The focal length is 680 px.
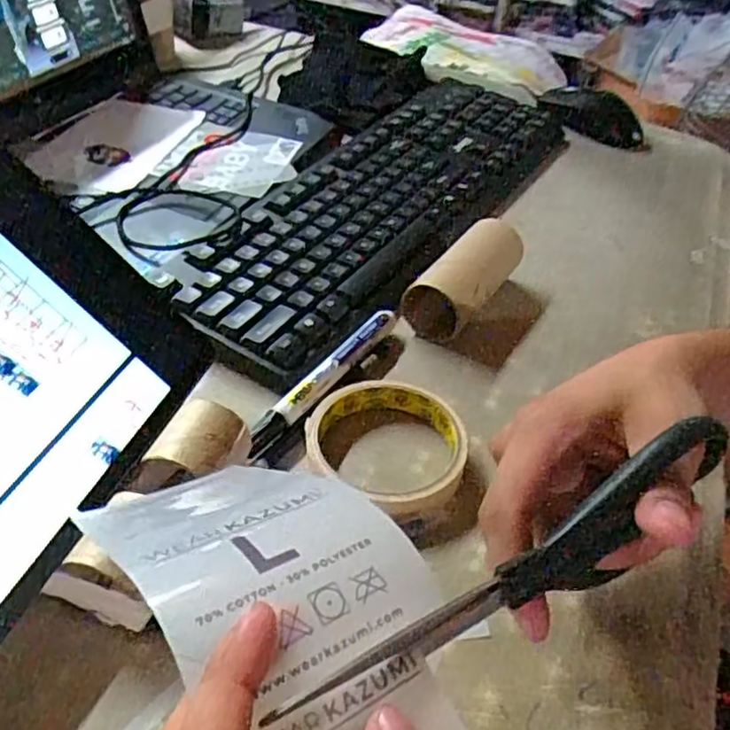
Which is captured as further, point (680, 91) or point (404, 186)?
point (680, 91)

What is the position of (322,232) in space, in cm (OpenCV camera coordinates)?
(-3.0, -9.5, 48.9)

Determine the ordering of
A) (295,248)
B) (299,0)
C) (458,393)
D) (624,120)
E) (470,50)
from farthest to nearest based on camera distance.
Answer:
(299,0), (470,50), (624,120), (295,248), (458,393)

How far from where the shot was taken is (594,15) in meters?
2.318

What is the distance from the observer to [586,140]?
2.232 ft

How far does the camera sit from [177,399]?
419 mm

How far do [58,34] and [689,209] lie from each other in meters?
0.570

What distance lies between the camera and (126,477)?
11.98 inches

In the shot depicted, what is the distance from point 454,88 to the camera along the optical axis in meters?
0.692

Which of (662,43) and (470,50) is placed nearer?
(470,50)

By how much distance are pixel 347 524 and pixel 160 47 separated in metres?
0.635

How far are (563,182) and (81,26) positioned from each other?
44.9 cm

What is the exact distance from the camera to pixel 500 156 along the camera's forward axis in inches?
23.93

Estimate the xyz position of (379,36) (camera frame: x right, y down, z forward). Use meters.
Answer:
(0.023, -0.523, 1.089)

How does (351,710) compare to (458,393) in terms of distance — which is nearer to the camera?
(351,710)

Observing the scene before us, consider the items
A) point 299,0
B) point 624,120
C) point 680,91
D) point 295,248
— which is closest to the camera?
point 295,248

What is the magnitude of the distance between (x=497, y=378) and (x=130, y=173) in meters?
0.343

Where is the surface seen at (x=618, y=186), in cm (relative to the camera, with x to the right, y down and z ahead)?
(23.5, -16.5, 63.2)

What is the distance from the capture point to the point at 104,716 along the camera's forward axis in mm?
269

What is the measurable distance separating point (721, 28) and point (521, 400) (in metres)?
2.247

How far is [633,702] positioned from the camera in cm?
28.6

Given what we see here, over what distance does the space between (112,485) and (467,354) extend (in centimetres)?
23.7

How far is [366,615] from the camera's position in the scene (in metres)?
0.198
